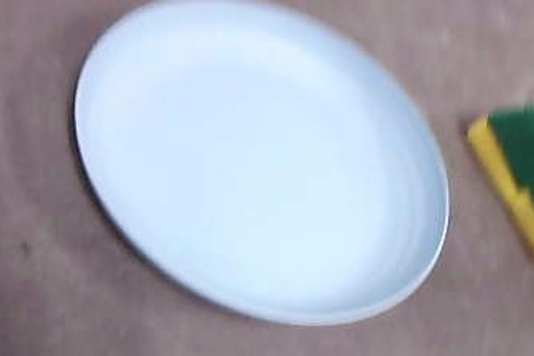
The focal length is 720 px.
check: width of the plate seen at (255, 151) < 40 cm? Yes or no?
yes
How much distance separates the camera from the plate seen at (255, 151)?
39.0 cm
